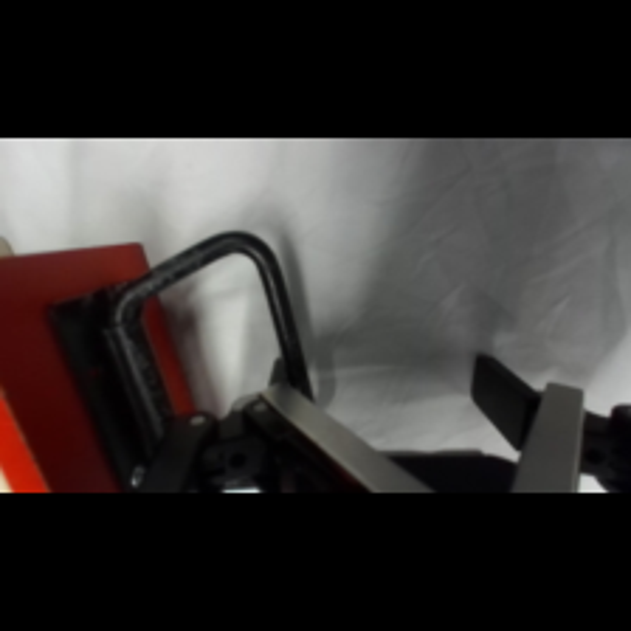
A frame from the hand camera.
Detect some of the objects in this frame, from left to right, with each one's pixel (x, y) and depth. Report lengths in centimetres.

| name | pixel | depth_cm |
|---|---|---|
| red box | [49, 440] | 9.3 |
| black metal handle | [125, 319] | 11.6 |

